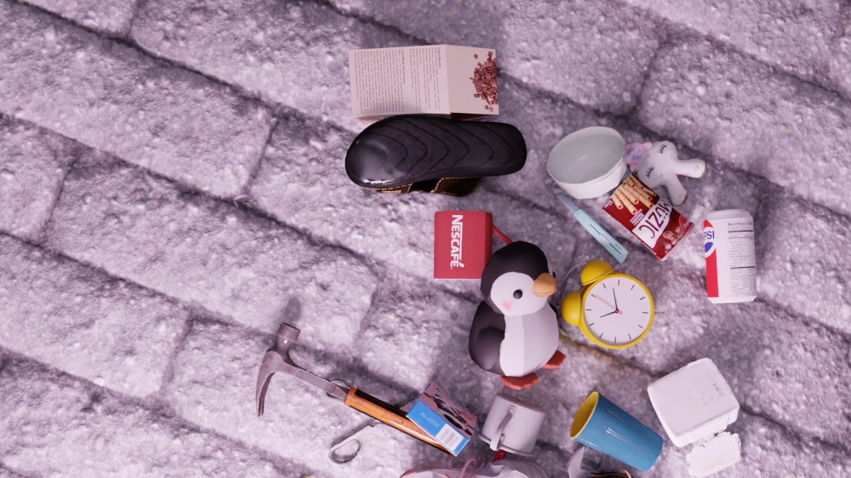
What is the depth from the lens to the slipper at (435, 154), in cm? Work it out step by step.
Opposite edges: (346, 151), (526, 159)
Actual size parallel to the image plane ≈ 26.0 cm
Size in the image = √((526 − 346)² + (159 − 151)²) = 180 px
Focal length ≈ 760 px
Depth = focal length × actual size ÷ size in the image = 760 × 26.0 ÷ 180 = 109.8 cm
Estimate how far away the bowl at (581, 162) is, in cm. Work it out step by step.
Opposite edges: (546, 164), (626, 164)
Actual size parallel to the image plane ≈ 11.5 cm
Size in the image = 626 − 546 = 80 px
Depth = focal length × actual size ÷ size in the image = 760 × 11.5 ÷ 80 = 109.2 cm
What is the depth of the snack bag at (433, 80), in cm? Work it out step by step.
Opposite edges: (350, 89), (496, 79)
Actual size parallel to the image plane ≈ 21.3 cm
Size in the image = √((496 − 350)² + (89 − 79)²) = 146 px
Depth = focal length × actual size ÷ size in the image = 760 × 21.3 ÷ 146 = 110.9 cm
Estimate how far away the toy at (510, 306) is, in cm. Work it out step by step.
Opposite edges: (505, 245), (520, 389)
Actual size parallel to the image plane ≈ 20.3 cm
Size in the image = √((520 − 505)² + (389 − 245)²) = 145 px
Depth = focal length × actual size ÷ size in the image = 760 × 20.3 ÷ 145 = 106.4 cm
